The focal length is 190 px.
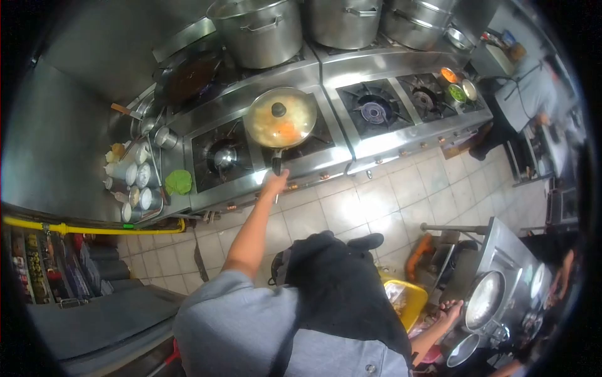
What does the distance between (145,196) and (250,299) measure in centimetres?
93.0

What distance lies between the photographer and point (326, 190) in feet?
4.873

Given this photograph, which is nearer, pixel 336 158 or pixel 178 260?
pixel 336 158

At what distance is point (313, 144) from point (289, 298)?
66.3 centimetres

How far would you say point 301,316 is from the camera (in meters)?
0.201

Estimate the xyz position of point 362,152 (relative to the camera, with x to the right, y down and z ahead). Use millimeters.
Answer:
(278, -149, 784)

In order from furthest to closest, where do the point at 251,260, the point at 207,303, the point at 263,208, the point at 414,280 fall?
the point at 414,280
the point at 263,208
the point at 251,260
the point at 207,303

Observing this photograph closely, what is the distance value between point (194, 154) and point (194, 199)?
0.227 metres

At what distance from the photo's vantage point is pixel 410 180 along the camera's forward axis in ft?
4.773

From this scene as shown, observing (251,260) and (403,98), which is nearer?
(251,260)

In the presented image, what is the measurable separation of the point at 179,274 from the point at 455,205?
2.738 metres

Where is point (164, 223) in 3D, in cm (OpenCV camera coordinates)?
(-104.1, 27.9, 123.6)

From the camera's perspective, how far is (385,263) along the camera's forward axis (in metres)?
1.362

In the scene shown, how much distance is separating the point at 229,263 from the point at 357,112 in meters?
0.814

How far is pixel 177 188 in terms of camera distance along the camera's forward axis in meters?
0.785

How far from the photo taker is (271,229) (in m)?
1.503

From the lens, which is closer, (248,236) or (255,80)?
(248,236)

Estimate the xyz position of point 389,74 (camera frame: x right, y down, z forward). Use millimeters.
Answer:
(503, -618, 837)

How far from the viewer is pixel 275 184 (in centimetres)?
58.8

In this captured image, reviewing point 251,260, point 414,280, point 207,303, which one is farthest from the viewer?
point 414,280

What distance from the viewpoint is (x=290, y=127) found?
74.0 centimetres

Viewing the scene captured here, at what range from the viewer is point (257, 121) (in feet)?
2.555

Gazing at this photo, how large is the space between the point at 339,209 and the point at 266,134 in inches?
36.53
